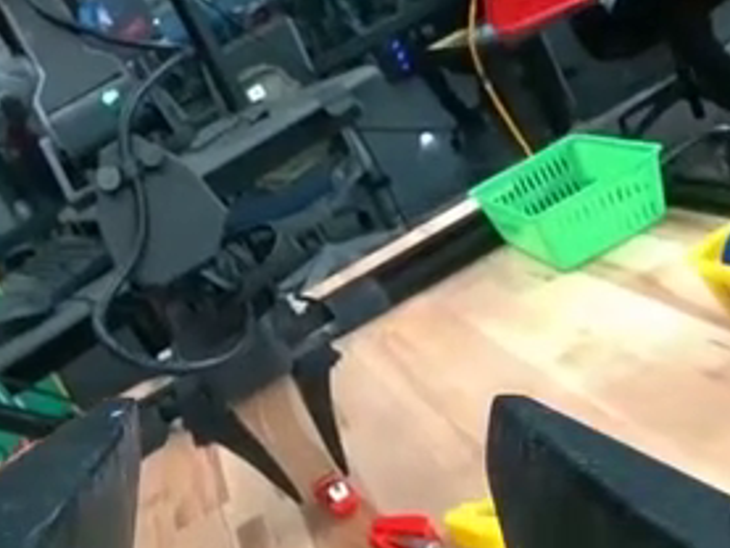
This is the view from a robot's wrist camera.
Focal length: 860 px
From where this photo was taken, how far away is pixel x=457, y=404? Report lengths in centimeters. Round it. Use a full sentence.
The distance from the camera to pixel x=457, y=404 comes out to 57 cm.
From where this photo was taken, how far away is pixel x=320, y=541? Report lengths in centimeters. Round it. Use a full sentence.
The distance from the camera to pixel x=320, y=541 comes out to 50 cm.
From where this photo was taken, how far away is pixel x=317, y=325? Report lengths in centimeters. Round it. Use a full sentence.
The distance from the camera to pixel x=317, y=325 comes out to 51 cm.
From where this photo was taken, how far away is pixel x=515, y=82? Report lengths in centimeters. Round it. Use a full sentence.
The distance from the camera to pixel x=515, y=82 comes out to 287 cm.
